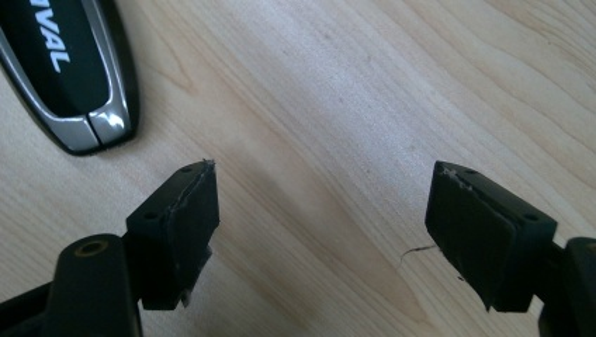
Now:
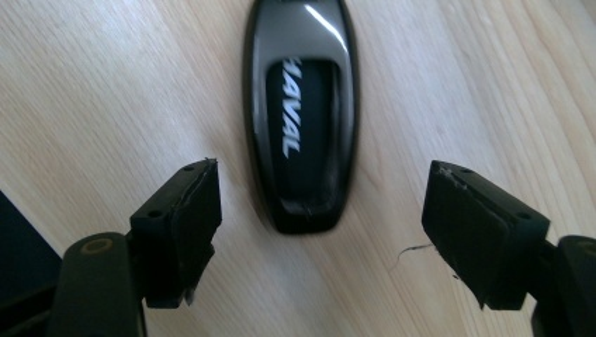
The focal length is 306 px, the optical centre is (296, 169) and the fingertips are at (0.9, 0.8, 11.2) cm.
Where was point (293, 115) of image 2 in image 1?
[50, 25]
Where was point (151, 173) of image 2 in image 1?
out of view
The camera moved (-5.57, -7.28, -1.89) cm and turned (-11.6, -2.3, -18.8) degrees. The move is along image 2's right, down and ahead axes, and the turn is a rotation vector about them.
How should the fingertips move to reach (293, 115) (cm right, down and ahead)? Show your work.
Match in image 1: (50, 25)
Lens distortion: small
Corrected for the turn = (50, 25) rotated by (11.6, 2.3, 18.8) degrees = (110, -137)
Shift in y = -137 - 115 = -252 px
Pixels from centre = -137 - 169 = -306 px
Depth = (focal length · move down - pixels from centre · move ahead) / shift = (306 · (-7.28) - (-306) · (-1.89)) / (-252) = (-2227.68 - 578.34) / (-252) = -2806.02 / (-252) = 11.1 cm
Right of the camera = (x - centre x) · depth / focal length = (293 - 296) · 11.1 / 306 = -0.1 cm
Down from the camera = (y - centre y) · depth / focal length = (115 - 169) · 11.1 / 306 = -2.0 cm
Offset = (right, down, depth) - fingertips = (-0.1, -2.0, 11.1) - (0.9, 0.8, 11.2) = (-1.0, -2.8, -0.1) cm
Would the fingertips close on that exact spot? no
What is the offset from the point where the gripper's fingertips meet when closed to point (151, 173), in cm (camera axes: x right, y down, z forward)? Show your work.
Match in image 1: out of view, so can't triangulate
Depth by eye ≈ 12.3 cm
Right of the camera = (x - centre x) · depth / focal length = (151 - 296) · 12.3 / 306 = -5.8 cm
Down from the camera = (y - centre y) · depth / focal length = (173 - 169) · 12.3 / 306 = 0.2 cm
Offset = (right, down, depth) - fingertips = (-5.8, 0.2, 12.3) - (0.9, 0.8, 11.2) = (-6.7, -0.6, 1.1) cm
Would the fingertips close on that exact spot? no
